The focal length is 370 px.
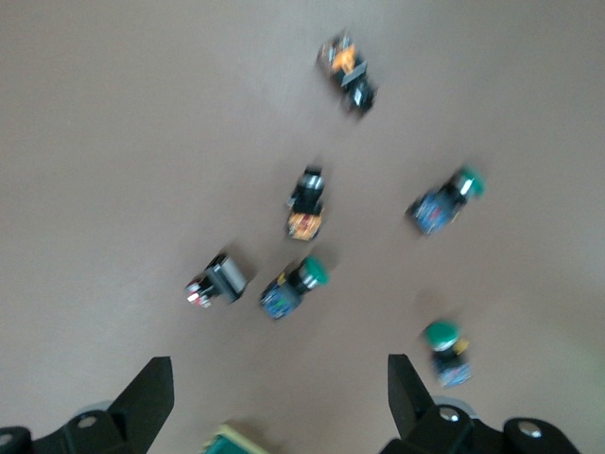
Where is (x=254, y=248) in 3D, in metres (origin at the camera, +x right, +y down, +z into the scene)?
(-0.058, 0.023, 0.428)

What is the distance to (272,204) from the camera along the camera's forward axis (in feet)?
1.366

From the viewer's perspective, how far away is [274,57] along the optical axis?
1.241 feet

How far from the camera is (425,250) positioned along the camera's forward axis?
44.0cm

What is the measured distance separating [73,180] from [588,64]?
1.897 ft

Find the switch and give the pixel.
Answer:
[231, 441]

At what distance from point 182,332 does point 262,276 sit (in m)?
0.123

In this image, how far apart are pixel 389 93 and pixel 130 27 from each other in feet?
0.899

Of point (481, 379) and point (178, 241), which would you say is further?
point (481, 379)

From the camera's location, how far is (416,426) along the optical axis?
103mm

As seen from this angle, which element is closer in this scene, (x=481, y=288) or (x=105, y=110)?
(x=105, y=110)

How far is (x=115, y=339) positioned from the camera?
448 mm

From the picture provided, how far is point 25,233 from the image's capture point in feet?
1.346

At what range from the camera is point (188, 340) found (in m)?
0.453

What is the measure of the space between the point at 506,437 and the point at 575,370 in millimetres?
527

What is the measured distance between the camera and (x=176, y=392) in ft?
1.543

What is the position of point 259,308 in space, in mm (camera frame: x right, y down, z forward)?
(-55, 98, 448)

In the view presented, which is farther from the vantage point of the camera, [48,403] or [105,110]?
[48,403]
